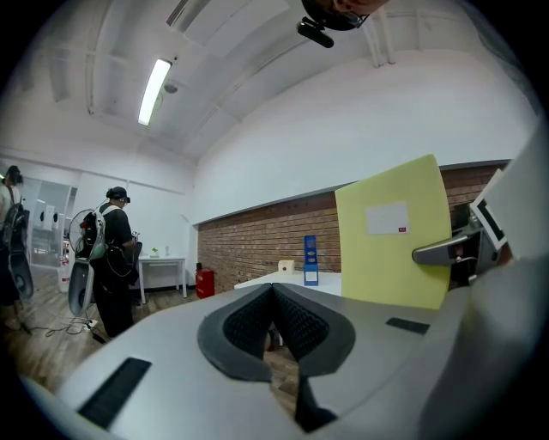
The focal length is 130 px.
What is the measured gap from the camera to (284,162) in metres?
1.228

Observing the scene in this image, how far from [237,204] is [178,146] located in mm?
2362

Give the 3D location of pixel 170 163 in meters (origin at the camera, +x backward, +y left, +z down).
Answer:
(-2.363, 2.379, -1.304)

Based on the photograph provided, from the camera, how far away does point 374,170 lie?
2.453 ft

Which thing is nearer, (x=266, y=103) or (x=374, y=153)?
(x=374, y=153)

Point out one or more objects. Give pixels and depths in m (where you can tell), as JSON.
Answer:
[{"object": "person", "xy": [112, 259]}, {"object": "blue file holder", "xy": [309, 260], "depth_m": 0.929}, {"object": "folder", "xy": [394, 233]}]

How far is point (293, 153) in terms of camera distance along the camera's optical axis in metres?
1.171

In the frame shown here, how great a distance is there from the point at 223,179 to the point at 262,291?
2087mm

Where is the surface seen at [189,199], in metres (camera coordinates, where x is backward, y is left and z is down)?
(-2.683, 1.975, -0.483)

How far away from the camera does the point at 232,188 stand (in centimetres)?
171.8

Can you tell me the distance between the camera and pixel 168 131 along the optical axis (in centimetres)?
187.4

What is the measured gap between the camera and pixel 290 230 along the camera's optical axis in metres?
1.276

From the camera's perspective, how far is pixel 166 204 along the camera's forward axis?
2.283 metres

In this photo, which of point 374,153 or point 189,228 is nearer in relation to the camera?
point 374,153

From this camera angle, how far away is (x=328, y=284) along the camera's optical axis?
0.690m

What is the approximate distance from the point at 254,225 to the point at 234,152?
46.81 inches

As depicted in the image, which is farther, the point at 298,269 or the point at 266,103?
the point at 266,103

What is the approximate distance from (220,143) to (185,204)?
1.551 metres
